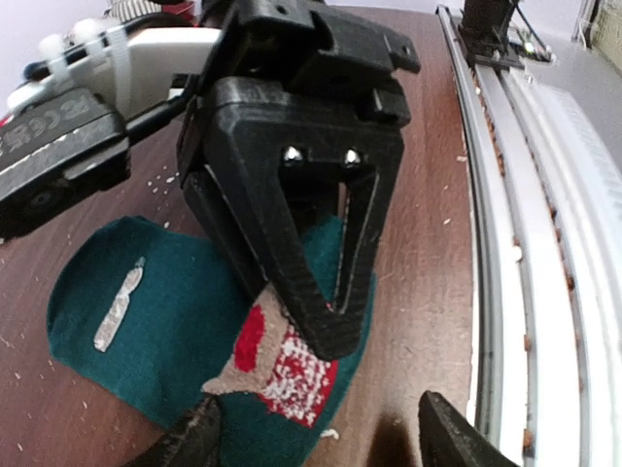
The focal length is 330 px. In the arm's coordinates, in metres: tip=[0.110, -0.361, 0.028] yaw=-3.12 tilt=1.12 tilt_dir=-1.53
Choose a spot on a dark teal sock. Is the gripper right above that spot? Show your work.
Dark teal sock: pixel (187, 313)
Going straight down, the gripper lands at: (322, 410)
Error right in the picture ≈ -0.060 m
Error up in the picture ≈ 0.041 m
Picture right, in the arm's axes = (cos(yaw), sin(yaw)) = (cos(-3.12), sin(-3.12)) = (-1.000, -0.022)
Picture up, in the arm's axes = (-sin(yaw), cos(yaw)) = (0.022, -1.000)
Move = error right × picture right + error up × picture up = -0.060 × (-1.000, -0.022) + 0.041 × (0.022, -1.000) = (0.061, -0.040) m
Target = tip + move = (0.110, -0.361) + (0.061, -0.040) = (0.171, -0.401) m
Distance to move = √(0.061² + (-0.040)²) = 0.073 m
Lined up (within 0.02 m)? 0.073 ≥ 0.02, so no
